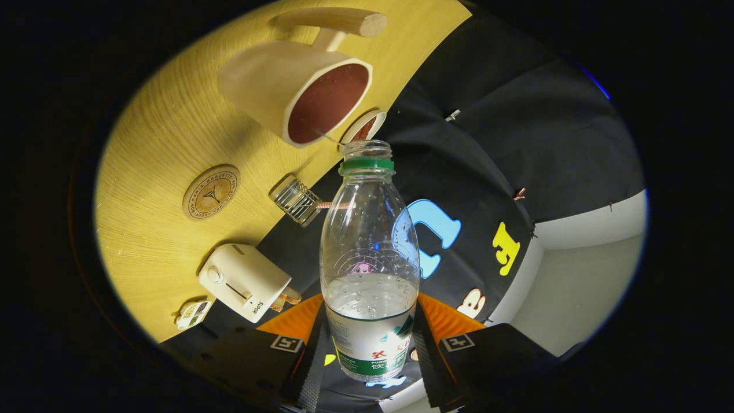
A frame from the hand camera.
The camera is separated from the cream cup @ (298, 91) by 0.068 metres.
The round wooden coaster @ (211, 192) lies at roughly 0.188 metres from the camera.
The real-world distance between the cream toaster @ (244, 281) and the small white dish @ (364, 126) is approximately 0.536 metres.
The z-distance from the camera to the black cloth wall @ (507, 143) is 0.808 metres.
